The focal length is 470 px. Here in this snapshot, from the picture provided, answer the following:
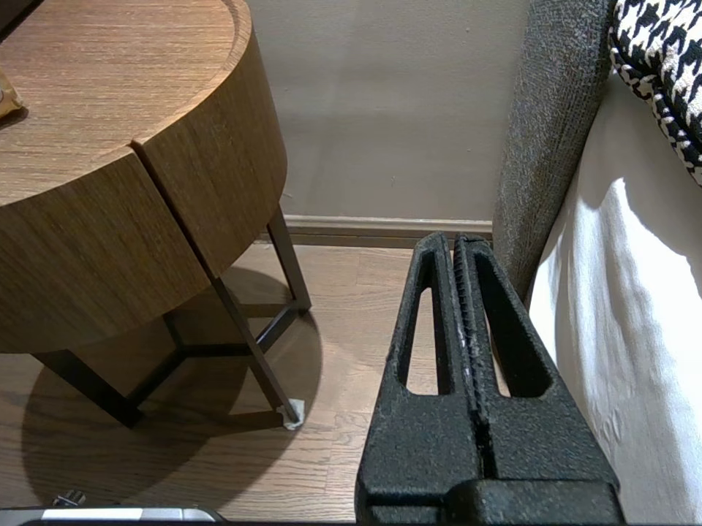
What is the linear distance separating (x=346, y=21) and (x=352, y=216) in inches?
14.72

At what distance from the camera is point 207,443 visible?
80.0 cm

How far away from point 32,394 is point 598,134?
1.010 metres

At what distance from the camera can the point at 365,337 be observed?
89.9cm

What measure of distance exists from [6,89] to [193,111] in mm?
132

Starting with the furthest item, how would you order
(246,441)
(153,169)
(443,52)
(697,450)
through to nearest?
(246,441), (443,52), (153,169), (697,450)

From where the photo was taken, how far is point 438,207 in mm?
787

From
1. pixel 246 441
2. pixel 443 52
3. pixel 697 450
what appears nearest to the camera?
pixel 697 450

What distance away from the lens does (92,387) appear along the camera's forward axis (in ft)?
2.456

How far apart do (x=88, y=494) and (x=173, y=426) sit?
0.150 meters

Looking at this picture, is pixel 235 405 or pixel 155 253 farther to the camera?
pixel 235 405

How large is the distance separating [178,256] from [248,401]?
1.734 feet

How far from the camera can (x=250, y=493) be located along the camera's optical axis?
73.6 centimetres

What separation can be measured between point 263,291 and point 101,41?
59.2 centimetres

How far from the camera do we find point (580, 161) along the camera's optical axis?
33.9cm

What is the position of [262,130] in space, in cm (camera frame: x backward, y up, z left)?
(-40.9, 11.3, 7.5)

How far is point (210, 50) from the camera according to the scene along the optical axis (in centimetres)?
42.5

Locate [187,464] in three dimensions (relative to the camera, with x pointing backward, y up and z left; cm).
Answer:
(-78.0, -32.6, 26.2)

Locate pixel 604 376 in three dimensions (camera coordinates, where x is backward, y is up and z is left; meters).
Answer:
(-0.294, -0.076, -0.169)

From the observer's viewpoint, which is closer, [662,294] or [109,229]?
[662,294]

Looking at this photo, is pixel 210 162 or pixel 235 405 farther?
pixel 235 405

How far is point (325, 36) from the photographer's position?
1.998 feet

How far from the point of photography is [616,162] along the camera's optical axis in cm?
29.6
